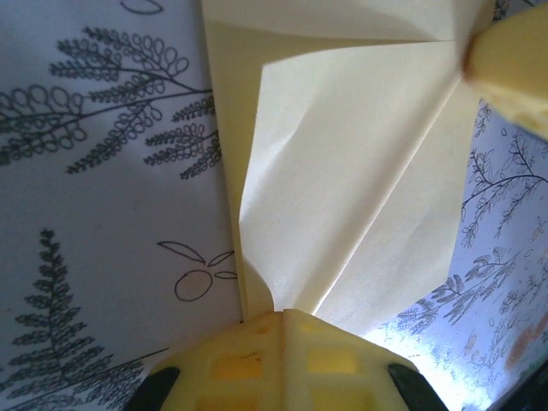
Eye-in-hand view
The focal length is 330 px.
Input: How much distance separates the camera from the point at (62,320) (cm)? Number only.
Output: 6.1
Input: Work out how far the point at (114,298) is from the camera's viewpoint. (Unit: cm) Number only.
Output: 6.5
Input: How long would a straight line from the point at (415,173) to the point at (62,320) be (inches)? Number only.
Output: 4.0
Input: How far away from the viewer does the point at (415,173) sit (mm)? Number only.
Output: 108
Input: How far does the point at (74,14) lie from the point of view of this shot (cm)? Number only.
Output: 4.8
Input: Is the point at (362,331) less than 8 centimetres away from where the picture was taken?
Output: No.
